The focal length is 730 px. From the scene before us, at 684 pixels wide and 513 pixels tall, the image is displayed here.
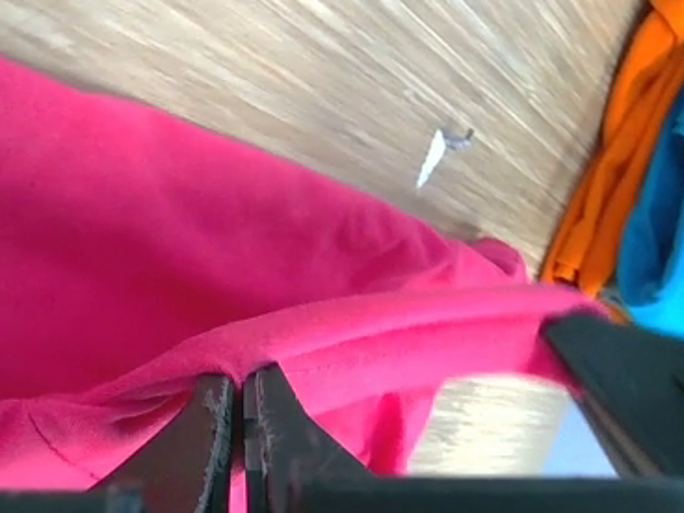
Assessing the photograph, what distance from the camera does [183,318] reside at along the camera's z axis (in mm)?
168

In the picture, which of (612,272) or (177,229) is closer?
(177,229)

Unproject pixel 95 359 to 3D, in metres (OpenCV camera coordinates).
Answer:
(-0.053, 0.022, 0.152)

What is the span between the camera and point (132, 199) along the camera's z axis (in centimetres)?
15.4

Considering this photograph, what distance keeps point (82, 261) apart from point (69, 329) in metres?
0.015

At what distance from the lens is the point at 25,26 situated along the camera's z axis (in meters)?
0.154

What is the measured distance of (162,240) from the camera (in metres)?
0.161

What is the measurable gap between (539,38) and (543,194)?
0.087 metres

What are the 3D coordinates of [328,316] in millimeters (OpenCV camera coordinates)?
(-3, 13, 153)

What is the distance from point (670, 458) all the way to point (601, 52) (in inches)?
9.79

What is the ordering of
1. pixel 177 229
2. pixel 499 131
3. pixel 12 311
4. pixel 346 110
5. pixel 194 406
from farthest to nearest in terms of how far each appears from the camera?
1. pixel 499 131
2. pixel 346 110
3. pixel 177 229
4. pixel 12 311
5. pixel 194 406

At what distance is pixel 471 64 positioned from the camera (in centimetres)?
30.0

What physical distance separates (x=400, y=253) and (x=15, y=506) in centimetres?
19.9

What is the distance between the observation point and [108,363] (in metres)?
0.154

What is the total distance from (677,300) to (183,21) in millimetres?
295

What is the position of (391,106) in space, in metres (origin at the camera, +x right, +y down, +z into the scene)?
(0.017, -0.053, 0.267)

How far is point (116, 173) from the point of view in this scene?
0.150m

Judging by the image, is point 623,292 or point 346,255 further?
point 623,292

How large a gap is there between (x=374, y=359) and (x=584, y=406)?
8.6 cm

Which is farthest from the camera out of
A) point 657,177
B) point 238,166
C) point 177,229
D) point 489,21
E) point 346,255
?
point 657,177

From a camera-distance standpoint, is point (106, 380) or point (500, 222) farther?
point (500, 222)

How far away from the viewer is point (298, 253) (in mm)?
195

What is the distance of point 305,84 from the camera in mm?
229
